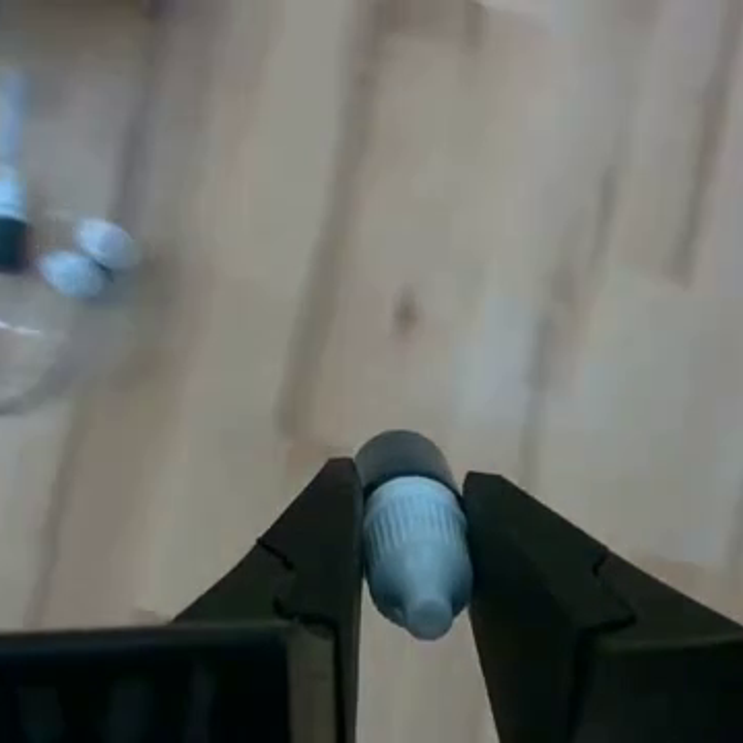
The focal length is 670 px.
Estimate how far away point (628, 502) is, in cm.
31.0
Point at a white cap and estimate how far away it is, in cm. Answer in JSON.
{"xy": [415, 523], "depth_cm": 9.5}
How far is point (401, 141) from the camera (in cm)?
31.6
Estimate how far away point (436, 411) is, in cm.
31.2
